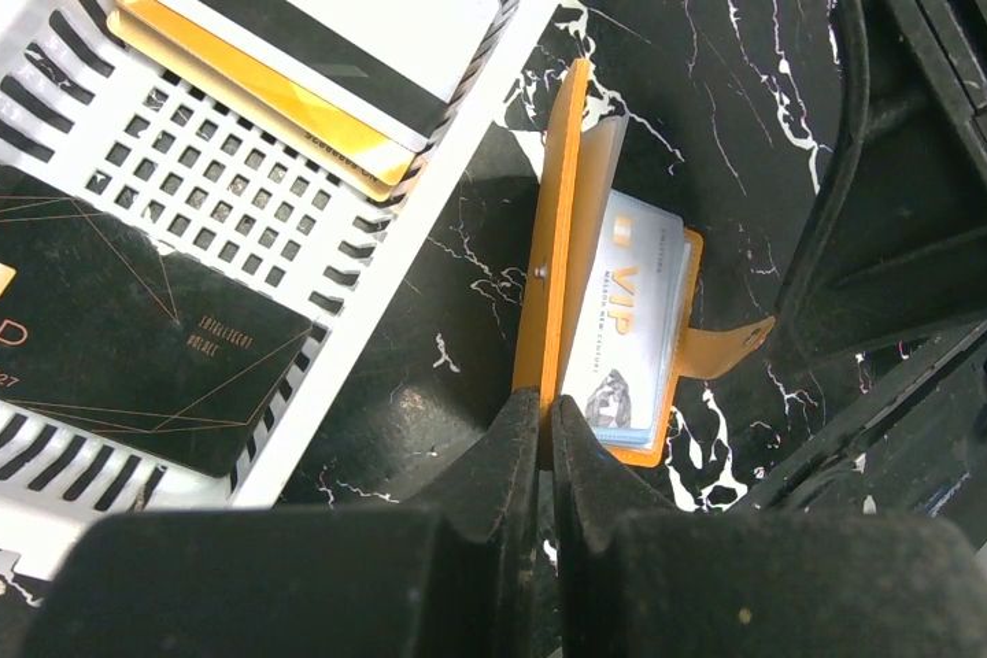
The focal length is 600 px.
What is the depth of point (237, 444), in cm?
17.8
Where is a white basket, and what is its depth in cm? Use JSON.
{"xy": [326, 259], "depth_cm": 19.4}
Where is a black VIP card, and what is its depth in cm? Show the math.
Location: (137, 348)
Edge pixels: (65, 422), (153, 244)
Size in pixels = sqrt((153 - 65)^2 + (422 - 244)^2) = 199 px
Actual size: about 5.3 cm
Depth = focal length * actual size / size in pixels = 600 * 5.3 / 199 = 16.0 cm
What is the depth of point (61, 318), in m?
0.156
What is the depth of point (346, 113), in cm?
17.9
